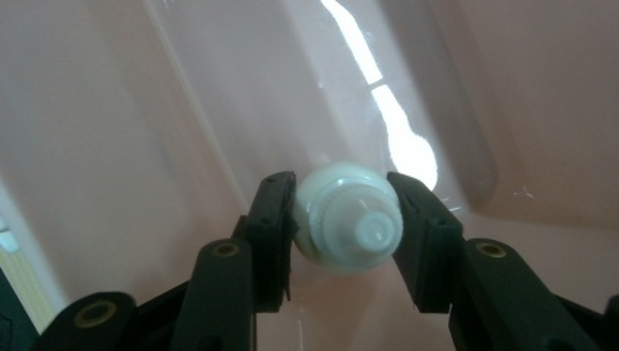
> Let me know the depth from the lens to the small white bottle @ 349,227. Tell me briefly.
Its depth is about 73mm.
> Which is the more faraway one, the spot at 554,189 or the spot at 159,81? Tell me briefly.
The spot at 159,81 is farther.
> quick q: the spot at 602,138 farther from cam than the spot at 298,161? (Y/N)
N
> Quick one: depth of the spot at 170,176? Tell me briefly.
Somewhere near 181mm.
